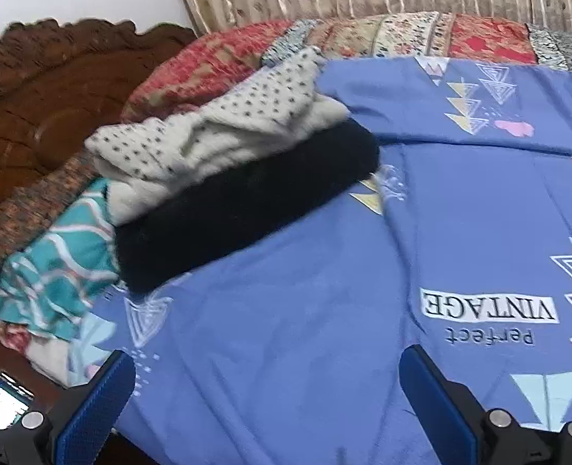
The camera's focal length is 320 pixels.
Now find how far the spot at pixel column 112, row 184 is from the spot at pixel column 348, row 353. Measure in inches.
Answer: They're about 15.2 inches apart.
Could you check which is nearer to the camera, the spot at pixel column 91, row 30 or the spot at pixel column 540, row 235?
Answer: The spot at pixel column 540, row 235, by the look of it.
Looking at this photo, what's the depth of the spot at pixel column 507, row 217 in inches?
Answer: About 14.9 inches from the camera.
